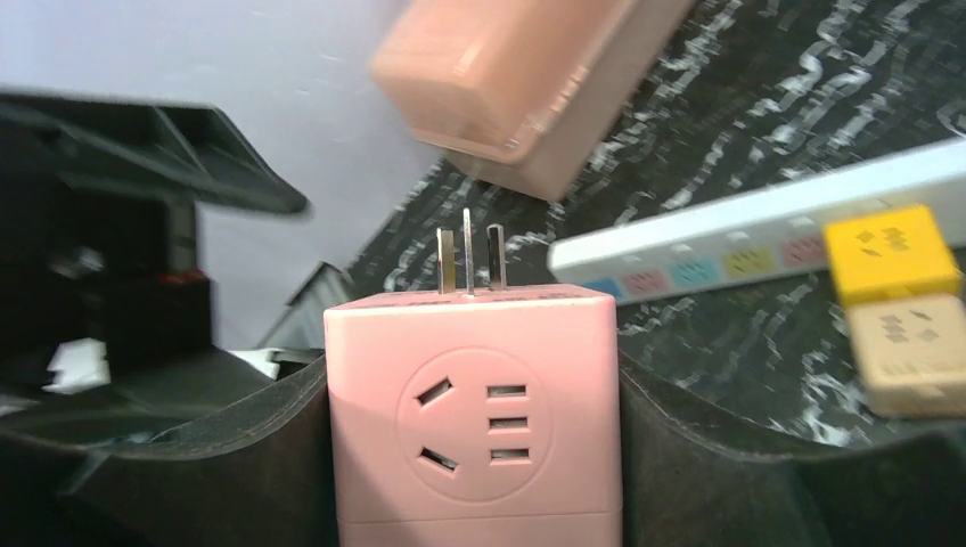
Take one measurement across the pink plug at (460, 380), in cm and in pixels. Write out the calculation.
Real size ≈ 5.9 cm
Edges: (328, 384), (617, 376)
Apparent size = √((617 - 328)² + (384 - 376)²) = 289 px
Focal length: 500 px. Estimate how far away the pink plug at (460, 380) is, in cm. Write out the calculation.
Depth = focal length · real size / apparent size = 500 · 5.9 / 289 = 10.2 cm
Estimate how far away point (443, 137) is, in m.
0.572
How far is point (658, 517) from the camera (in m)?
0.096
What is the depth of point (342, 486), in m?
0.100
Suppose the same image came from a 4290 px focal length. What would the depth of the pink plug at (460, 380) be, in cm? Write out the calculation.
Depth = focal length · real size / apparent size = 4290 · 5.9 / 289 = 87.6 cm
